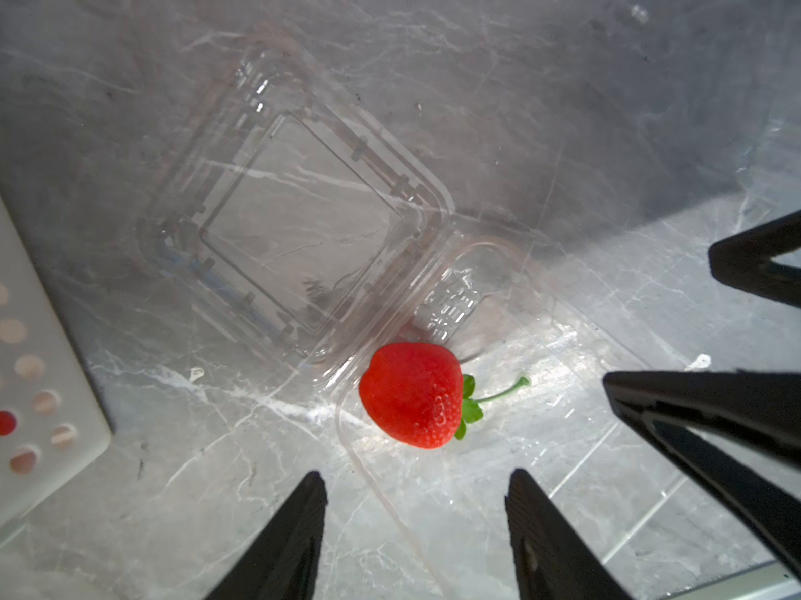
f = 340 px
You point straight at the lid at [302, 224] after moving 5 centimeters left and 5 centimeters up.
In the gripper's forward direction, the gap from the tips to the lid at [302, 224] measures 9 centimeters.
